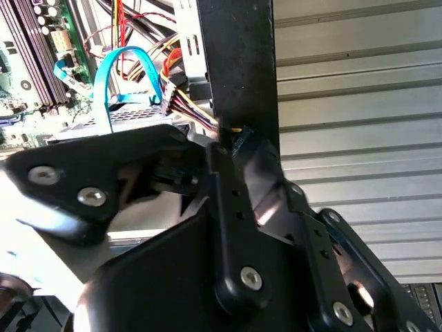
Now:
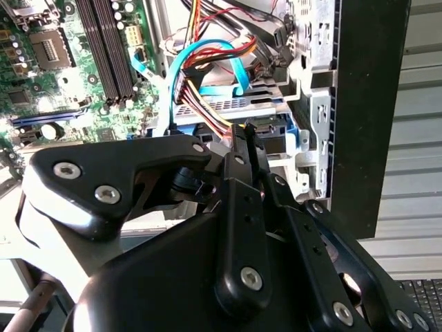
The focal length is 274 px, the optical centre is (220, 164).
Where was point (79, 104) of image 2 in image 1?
[14, 110]
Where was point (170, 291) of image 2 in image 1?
on the gripper
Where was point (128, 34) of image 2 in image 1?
[55, 40]
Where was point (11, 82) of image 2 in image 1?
out of view
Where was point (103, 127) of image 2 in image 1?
[42, 134]
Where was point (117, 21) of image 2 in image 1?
[41, 25]
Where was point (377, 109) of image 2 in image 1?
[260, 122]
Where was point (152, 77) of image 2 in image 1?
[74, 85]
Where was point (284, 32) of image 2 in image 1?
hidden
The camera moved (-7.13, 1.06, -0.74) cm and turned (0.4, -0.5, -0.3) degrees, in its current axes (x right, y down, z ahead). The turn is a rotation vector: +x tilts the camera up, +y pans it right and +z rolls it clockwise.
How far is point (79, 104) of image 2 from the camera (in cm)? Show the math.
Same point in image 1: (14, 110)
Lens distortion: small
With the camera's turn undone = (14, 110) rotated by (-0.4, 0.5, 0.3) degrees = (18, 111)
Parallax in x = 18 - 79 = -61 px
Pixels from centre = 18 - 220 = -202 px
Depth = (focal length * move right - pixels from centre * move ahead) / parallax = (274 * (-7.13) - (-202) * (-0.74)) / (-61) = (-1953.62 - 149.48) / (-61) = -2103.1 / (-61) = 34.5 cm
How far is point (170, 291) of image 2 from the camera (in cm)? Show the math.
Same point in image 1: it moves with the camera, so can't triangulate
Depth ~ 6.1 cm
